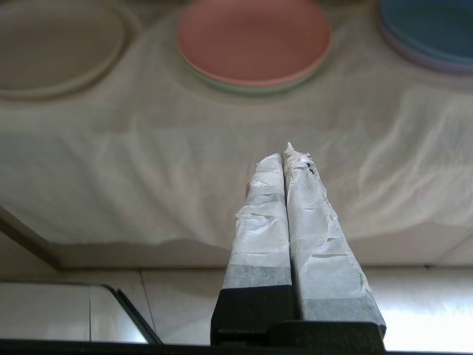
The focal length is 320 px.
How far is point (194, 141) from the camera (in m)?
0.372
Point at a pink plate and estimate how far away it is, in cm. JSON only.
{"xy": [254, 42], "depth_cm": 41.8}
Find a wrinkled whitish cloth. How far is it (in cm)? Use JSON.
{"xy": [116, 163], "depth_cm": 38.0}
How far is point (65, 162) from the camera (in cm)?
38.2
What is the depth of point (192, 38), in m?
0.403
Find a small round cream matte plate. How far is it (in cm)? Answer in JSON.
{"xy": [33, 48], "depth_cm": 40.9}
